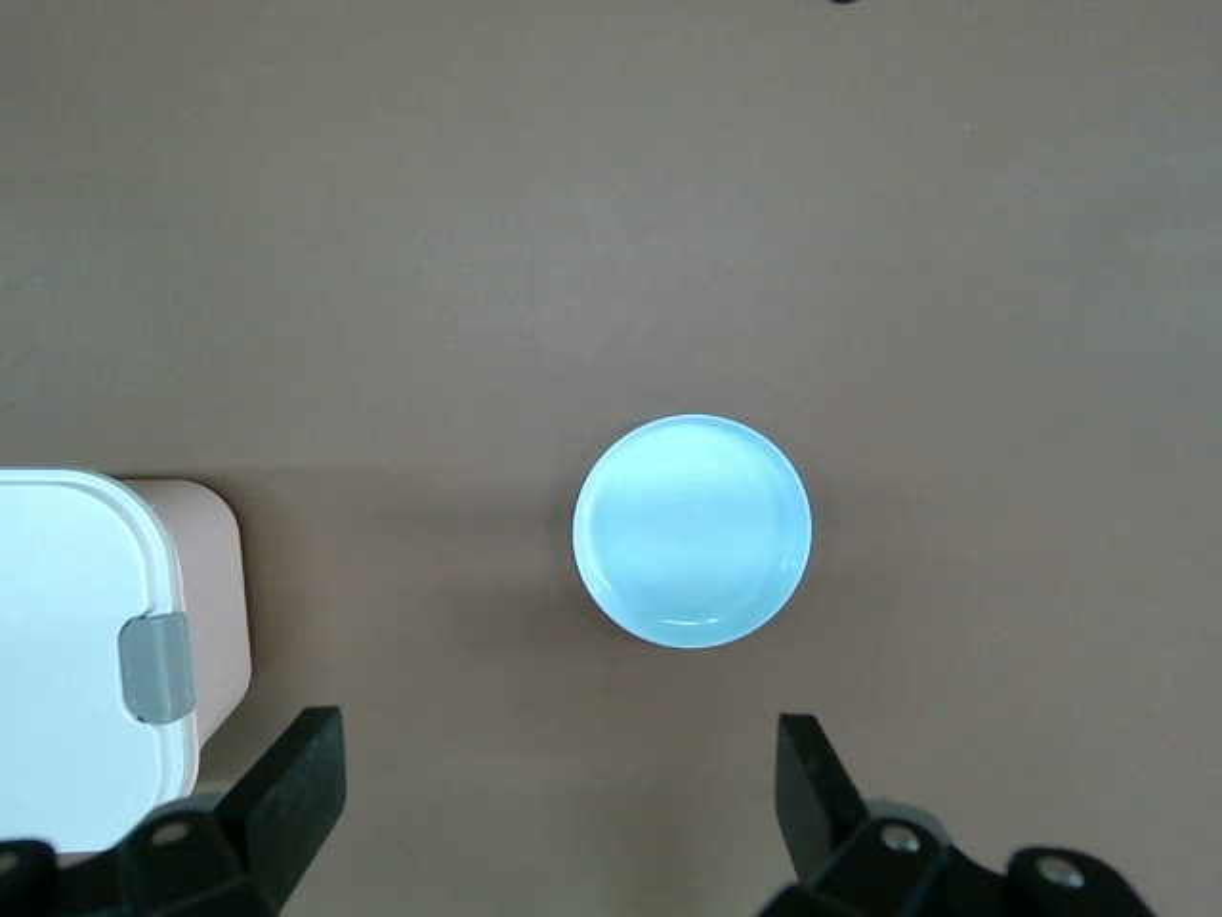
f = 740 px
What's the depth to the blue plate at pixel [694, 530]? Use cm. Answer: ~58.6 centimetres
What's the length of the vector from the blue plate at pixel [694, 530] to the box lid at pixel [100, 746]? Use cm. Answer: ~41.6 centimetres
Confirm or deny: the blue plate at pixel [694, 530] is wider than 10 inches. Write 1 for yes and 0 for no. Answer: 0
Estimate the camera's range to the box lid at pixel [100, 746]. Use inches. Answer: ~17.3 inches
